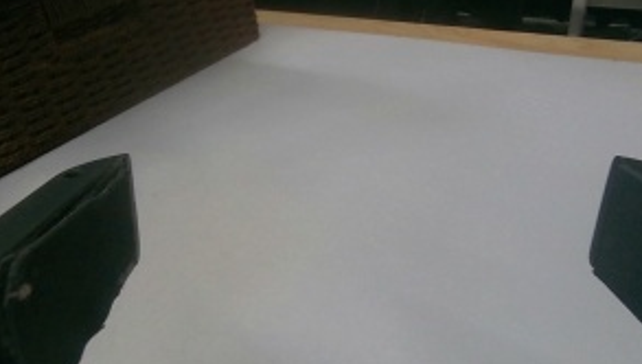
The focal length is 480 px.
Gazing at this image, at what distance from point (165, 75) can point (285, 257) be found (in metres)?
0.277

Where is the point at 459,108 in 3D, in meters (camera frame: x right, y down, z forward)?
(0.105, -0.056, 0.362)

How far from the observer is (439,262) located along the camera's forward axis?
0.792ft

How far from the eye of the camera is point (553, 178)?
28.1cm

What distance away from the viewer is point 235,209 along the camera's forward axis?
0.297m

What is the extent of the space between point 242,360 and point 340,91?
0.847 feet

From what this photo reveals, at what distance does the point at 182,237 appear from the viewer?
0.282 metres

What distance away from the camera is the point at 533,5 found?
5.465ft

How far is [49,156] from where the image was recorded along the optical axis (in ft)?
1.255

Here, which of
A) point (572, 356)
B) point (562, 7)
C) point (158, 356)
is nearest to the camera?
point (572, 356)

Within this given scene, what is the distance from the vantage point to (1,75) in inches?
13.44

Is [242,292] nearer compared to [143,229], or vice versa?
[242,292]

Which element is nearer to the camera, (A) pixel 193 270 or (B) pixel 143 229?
(A) pixel 193 270

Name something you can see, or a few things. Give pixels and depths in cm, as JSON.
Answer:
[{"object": "wicker basket", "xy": [16, 84], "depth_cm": 35.1}]

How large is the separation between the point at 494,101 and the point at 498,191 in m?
0.112

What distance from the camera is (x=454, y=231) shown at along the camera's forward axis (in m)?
0.258

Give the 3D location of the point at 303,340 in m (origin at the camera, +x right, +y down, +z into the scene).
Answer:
(-0.008, 0.070, 0.216)

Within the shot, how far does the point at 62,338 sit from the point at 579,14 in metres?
1.800
